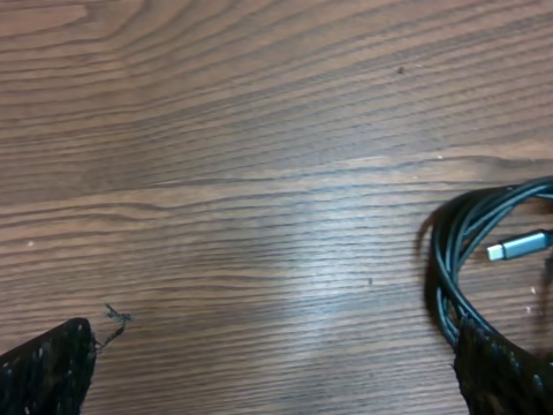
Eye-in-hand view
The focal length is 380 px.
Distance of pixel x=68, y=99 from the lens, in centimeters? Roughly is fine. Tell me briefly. Looking through the camera, pixel x=68, y=99 is about 22 cm away.
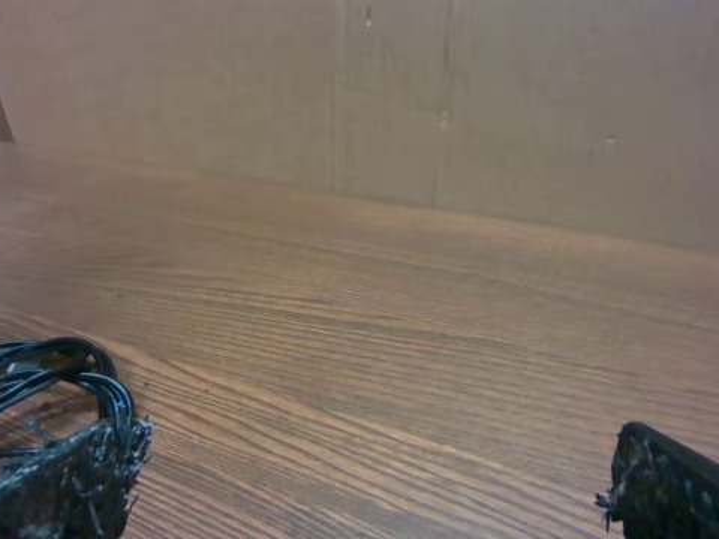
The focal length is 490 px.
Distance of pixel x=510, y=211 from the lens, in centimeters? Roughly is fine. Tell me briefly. Looking through the camera, pixel x=510, y=211 is about 61 cm away.
